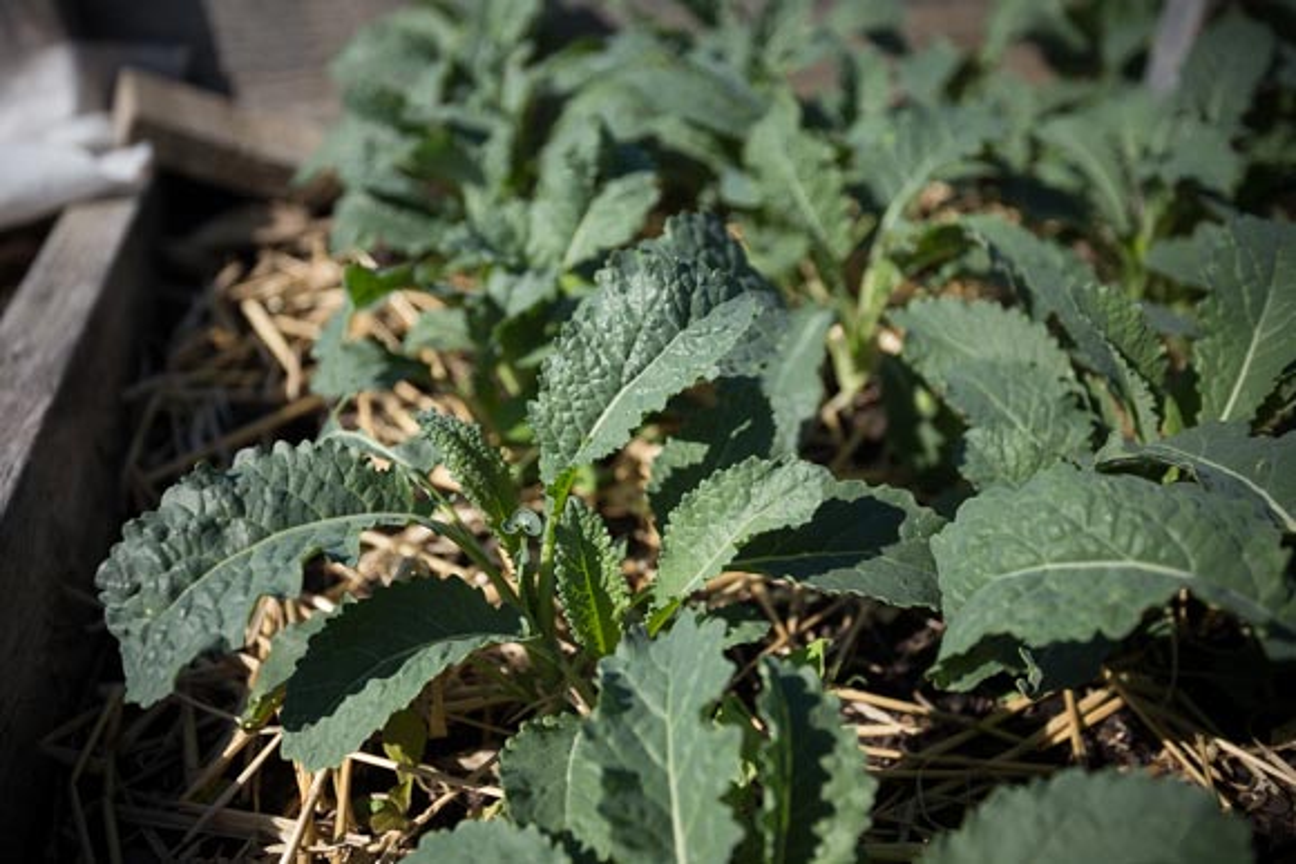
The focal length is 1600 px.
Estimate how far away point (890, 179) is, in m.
1.260
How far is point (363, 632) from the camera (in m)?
0.879
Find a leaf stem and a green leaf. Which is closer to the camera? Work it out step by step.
Leaf stem: pixel (548, 554), depth ≈ 93.6 cm
Green leaf: pixel (1098, 563), depth ≈ 81.7 cm
Compare the depths: 81.7 < 93.6
Answer: green leaf
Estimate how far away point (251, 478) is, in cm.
88.2
